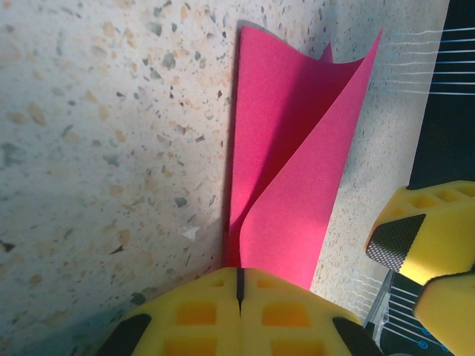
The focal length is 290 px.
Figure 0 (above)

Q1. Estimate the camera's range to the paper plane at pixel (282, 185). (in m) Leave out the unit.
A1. 0.107

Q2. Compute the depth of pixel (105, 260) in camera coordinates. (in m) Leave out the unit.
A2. 0.063

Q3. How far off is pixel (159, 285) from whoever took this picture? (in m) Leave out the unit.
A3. 0.078

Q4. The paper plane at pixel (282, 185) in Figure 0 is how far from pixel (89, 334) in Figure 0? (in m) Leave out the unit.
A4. 0.074

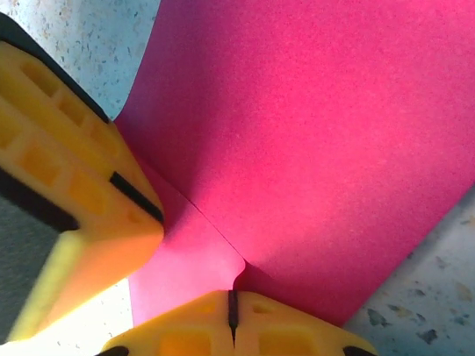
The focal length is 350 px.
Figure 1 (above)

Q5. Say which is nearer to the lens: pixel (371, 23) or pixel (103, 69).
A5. pixel (371, 23)

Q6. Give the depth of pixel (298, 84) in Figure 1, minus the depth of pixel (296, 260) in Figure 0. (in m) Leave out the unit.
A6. -0.050

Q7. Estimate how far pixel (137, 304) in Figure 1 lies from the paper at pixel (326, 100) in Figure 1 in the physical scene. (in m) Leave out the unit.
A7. 0.095

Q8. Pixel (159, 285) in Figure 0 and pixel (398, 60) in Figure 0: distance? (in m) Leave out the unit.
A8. 0.274

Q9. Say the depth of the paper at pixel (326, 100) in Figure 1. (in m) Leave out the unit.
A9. 0.076

